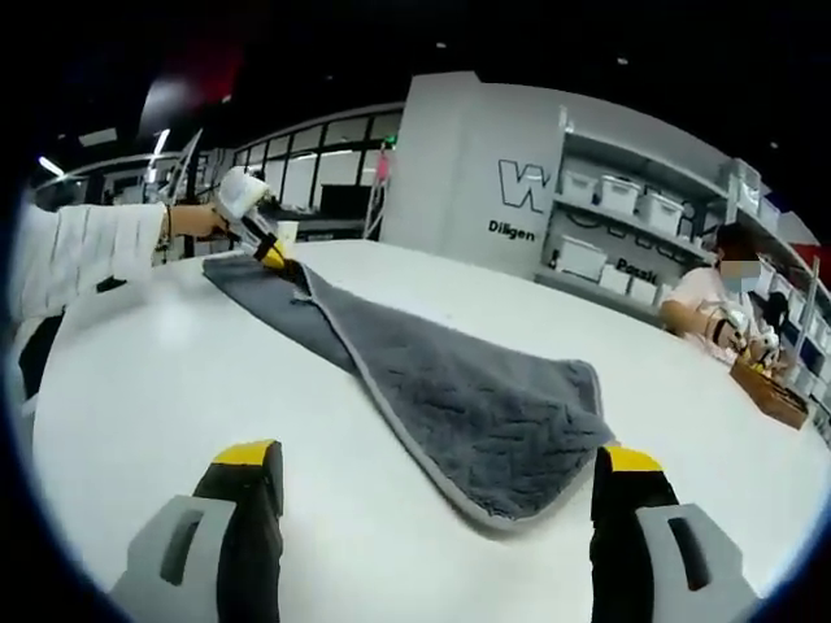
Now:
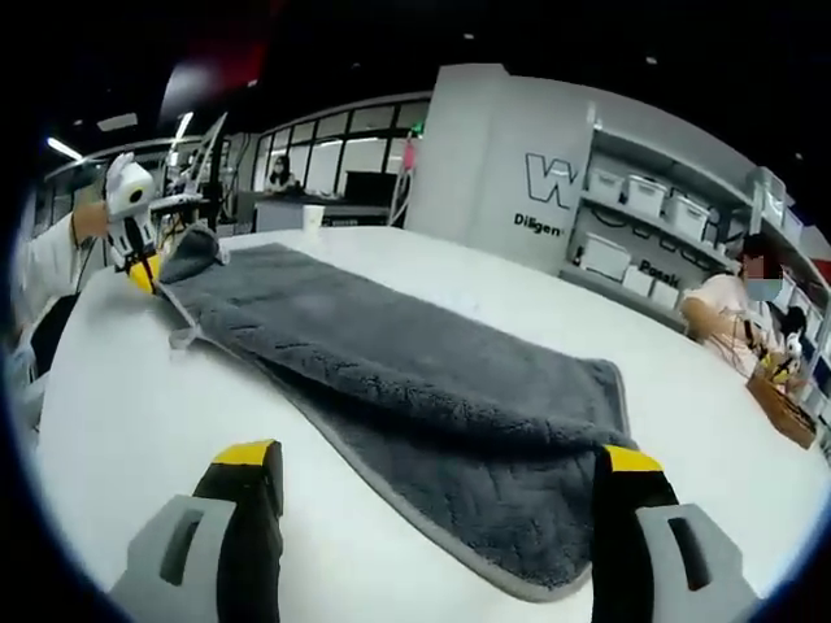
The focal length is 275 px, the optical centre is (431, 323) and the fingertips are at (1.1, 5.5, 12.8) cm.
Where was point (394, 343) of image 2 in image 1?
[374, 348]
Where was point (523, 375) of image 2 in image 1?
[495, 380]
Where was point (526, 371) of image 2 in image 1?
[498, 376]
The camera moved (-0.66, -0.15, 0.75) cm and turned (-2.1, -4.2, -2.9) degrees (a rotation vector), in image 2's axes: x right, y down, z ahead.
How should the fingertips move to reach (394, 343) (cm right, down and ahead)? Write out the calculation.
Same point in image 1: (374, 348)
Lens distortion: small
Without the rotation = (374, 348) rotated by (2.1, 4.2, 2.9) degrees = (394, 335)
Parallax in y = 335 - 343 = -8 px, too small to triangulate
Estimated depth ≈ 28.0 cm
Right of the camera = (x - centre x) · depth / focal length = (394 - 431) · 28.0 / 275 = -3.8 cm
Down from the camera = (y - centre y) · depth / focal length = (343 - 323) · 28.0 / 275 = 2.0 cm
Offset = (right, down, depth) - fingertips = (-3.8, 2.0, 28.0) - (1.1, 5.5, 12.8) = (-4.9, -3.5, 15.2) cm
Between the fingers? no
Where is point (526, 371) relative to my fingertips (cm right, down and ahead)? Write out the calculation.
Same point in image 1: (498, 376)
Lens distortion: small
Without the rotation = (498, 376) rotated by (2.1, 4.2, 2.9) degrees = (517, 370)
Parallax in x = 517 - 526 = -9 px, too small to triangulate
Estimated depth ≈ 27.8 cm
Right of the camera ≈ 10.1 cm
Down from the camera ≈ 5.2 cm
Offset = (right, down, depth) - fingertips = (10.1, 5.2, 27.8) - (1.1, 5.5, 12.8) = (9.0, -0.3, 15.0) cm
Between the fingers? no
